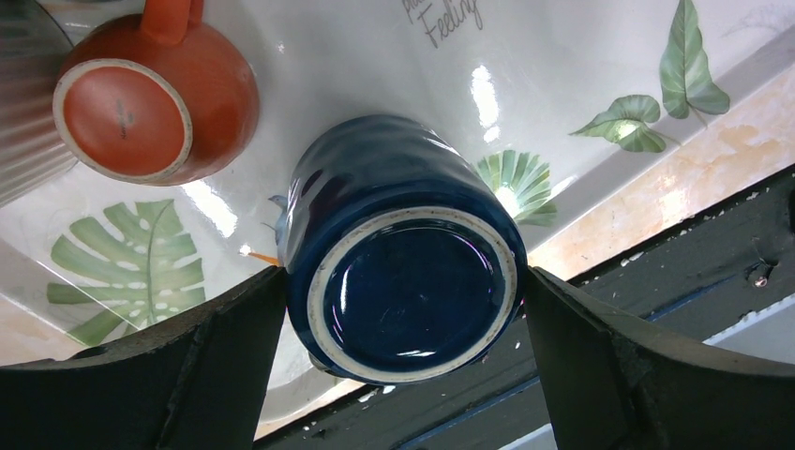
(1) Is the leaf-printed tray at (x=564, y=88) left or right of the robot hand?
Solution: right
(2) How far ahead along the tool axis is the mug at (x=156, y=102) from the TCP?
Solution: About 25 mm.
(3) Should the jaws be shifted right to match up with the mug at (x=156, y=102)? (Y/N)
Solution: N.
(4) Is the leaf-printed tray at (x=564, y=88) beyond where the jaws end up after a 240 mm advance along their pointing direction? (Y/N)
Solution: N.
